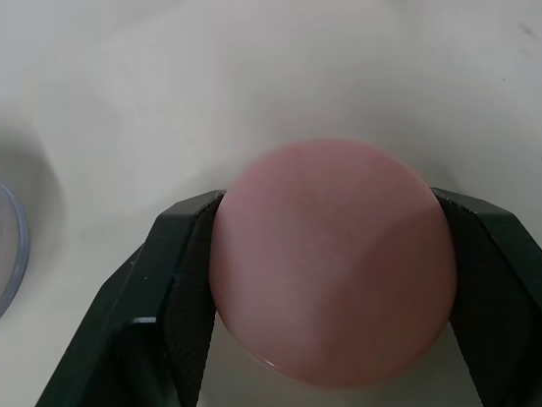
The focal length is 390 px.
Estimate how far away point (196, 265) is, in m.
0.07
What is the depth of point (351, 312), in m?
0.07
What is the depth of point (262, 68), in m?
0.12
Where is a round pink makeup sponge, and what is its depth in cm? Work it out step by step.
Location: (334, 265)
Edge pixels: (332, 141), (332, 386)
Span in the image = 386 − 141 = 245 px
True span ≈ 4.8 cm
Depth = focal length × true span / span in the image = 390 × 4.8 / 245 = 7.6 cm
